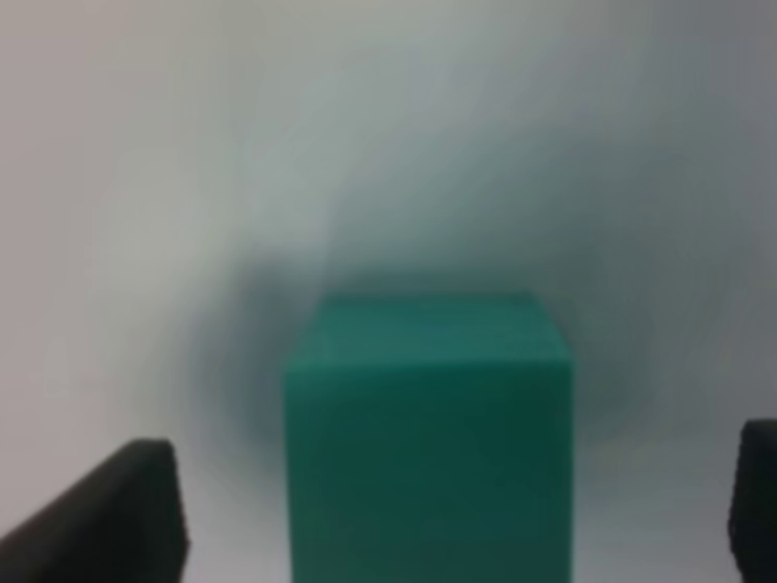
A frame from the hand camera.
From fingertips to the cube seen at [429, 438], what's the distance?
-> 13 mm
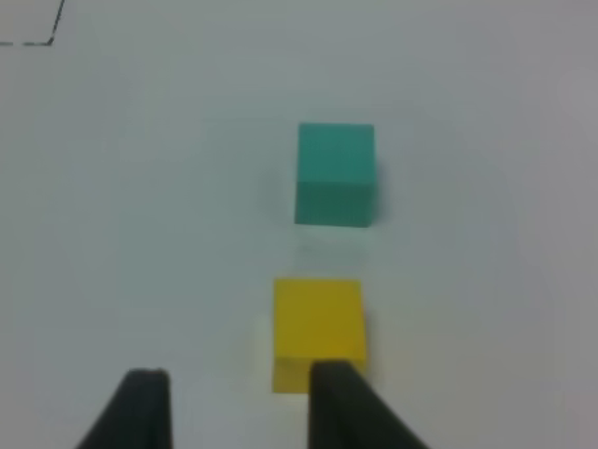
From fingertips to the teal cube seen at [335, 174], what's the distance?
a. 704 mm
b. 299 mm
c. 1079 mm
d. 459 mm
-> b
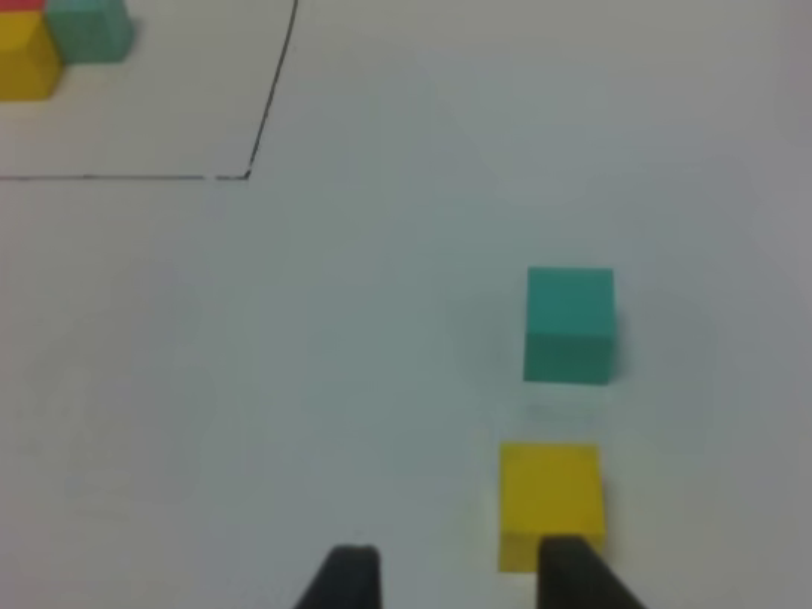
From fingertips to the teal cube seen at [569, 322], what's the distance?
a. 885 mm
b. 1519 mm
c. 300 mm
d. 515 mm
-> c
